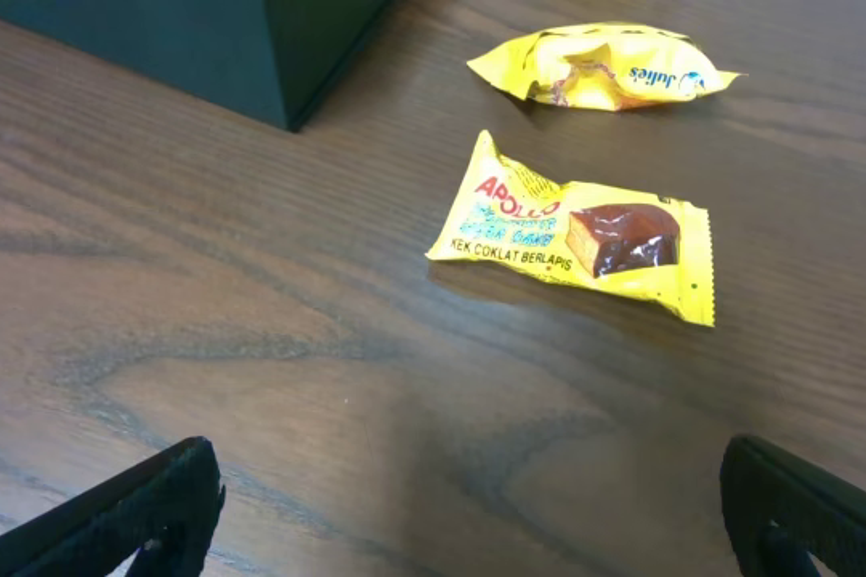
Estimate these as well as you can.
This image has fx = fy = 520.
Along the gripper's pointing direction, the yellow packet at pixel (607, 239) lies ahead of the fingertips by 11.3 cm.
With respect to the gripper tips, the lateral displacement of the yellow packet at pixel (607, 239) is 5.4 cm to the right.
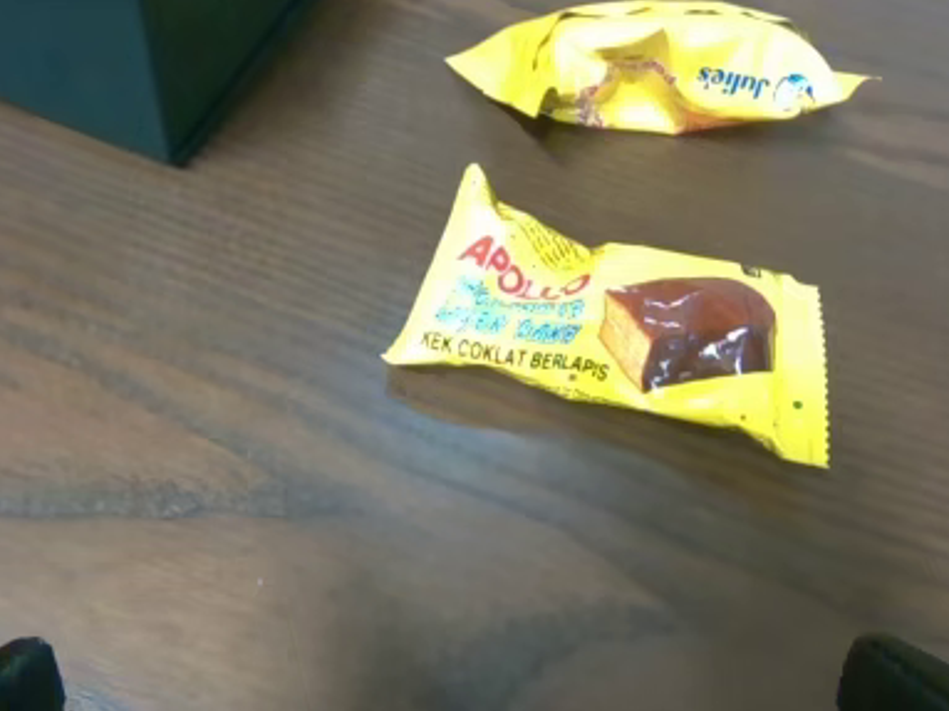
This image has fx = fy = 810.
Along the gripper's pointing direction, the yellow packet at pixel (662, 333) lies ahead of the fingertips by 11.3 cm.
With respect to the gripper tips, the lateral displacement of the yellow packet at pixel (662, 333) is 5.4 cm to the right.
